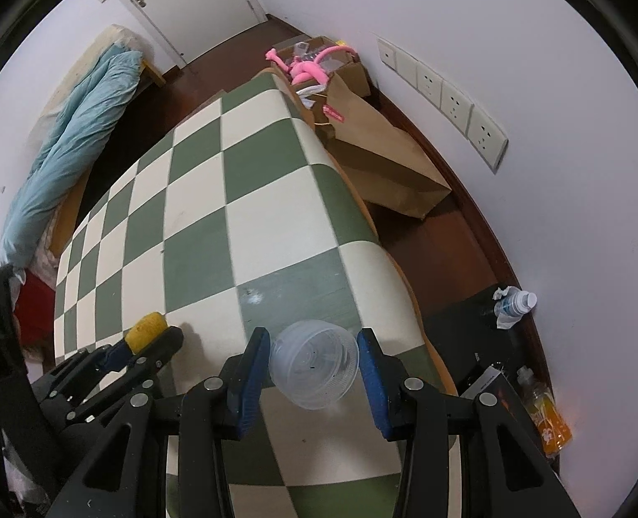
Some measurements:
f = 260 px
What's the camera depth reading for the surface at (233, 419)?
(A) 0.030 m
(B) 0.015 m
(C) 0.060 m
(D) 0.008 m
C
Estimate how far from the lens the surface at (383, 460) is.
(A) 0.056 m
(B) 0.027 m
(C) 0.013 m
(D) 0.115 m
D
Which is the more distant of the surface at (145, 335) and the surface at (475, 133)?
(A) the surface at (475, 133)
(B) the surface at (145, 335)
A
Is the surface at (323, 301) or is the surface at (397, 389) the farther one from the camera?
(A) the surface at (397, 389)
(B) the surface at (323, 301)
B
How far is the surface at (475, 133) to the surface at (397, 389)?
(A) 0.726 m
(B) 0.314 m
(C) 0.477 m
(D) 0.206 m
C
what depth is the surface at (164, 74) at
(A) 2.438 m
(B) 1.604 m
(C) 3.704 m
B
I want to know how far the surface at (383, 460) is from the surface at (323, 301).
(A) 0.025 m
(B) 0.053 m
(C) 0.110 m
C
